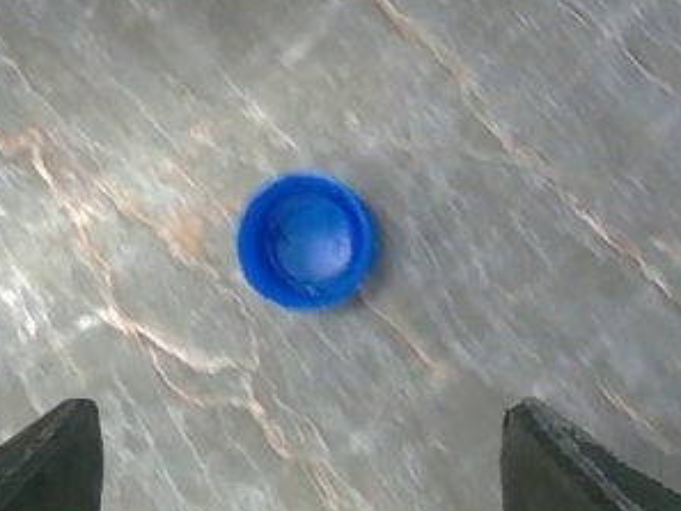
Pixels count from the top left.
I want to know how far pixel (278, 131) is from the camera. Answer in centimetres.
Roughly 23.4 cm
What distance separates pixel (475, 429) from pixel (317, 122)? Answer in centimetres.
Roughly 8.0 cm
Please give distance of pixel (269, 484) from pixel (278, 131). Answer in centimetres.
Roughly 8.3 cm
